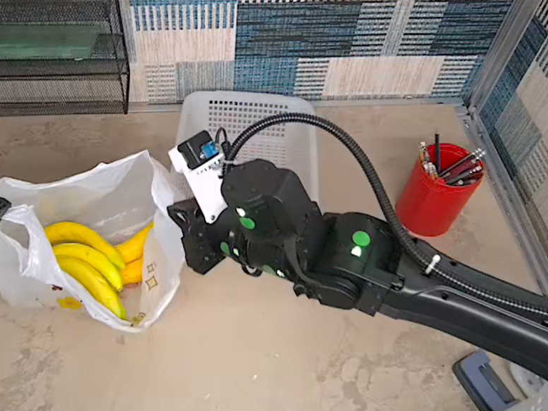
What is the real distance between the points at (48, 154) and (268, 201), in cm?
78.8
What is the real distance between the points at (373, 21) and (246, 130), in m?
0.697
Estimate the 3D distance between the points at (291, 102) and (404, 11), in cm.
29.6
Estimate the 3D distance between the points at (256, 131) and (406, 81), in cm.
82.2
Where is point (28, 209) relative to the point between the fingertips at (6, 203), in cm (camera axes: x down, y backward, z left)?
0.7, 0.3, -2.8
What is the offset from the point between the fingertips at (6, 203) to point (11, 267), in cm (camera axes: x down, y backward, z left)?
8.5, -2.3, 0.2
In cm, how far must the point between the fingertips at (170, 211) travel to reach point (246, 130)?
17.9
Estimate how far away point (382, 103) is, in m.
1.264
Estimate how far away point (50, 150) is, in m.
1.170
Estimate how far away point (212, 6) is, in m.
1.076
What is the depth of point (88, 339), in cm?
89.0
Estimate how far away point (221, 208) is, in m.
0.598
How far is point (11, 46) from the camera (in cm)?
96.3
